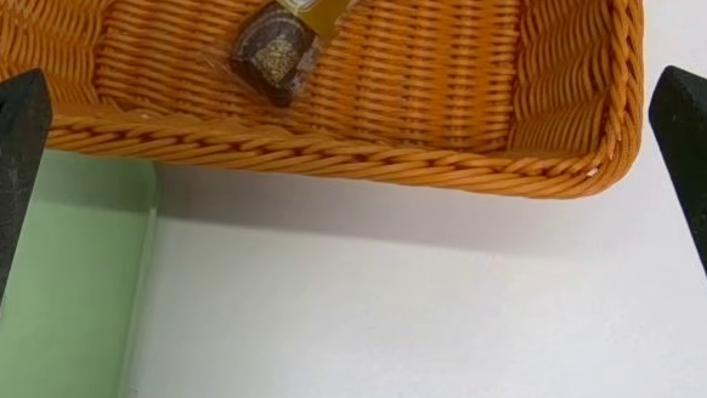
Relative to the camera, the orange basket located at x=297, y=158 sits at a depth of 32.1 centimetres.
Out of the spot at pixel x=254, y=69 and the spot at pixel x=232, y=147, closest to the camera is the spot at pixel x=232, y=147.
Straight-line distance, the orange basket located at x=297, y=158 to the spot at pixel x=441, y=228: 11.6 centimetres.
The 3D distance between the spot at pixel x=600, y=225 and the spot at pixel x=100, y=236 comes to 25.4 centimetres.
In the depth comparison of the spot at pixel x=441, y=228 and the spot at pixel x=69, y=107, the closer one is the spot at pixel x=69, y=107.
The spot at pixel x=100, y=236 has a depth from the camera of 39.6 centimetres.
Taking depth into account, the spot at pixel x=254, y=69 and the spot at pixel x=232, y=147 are 7.5 centimetres apart.
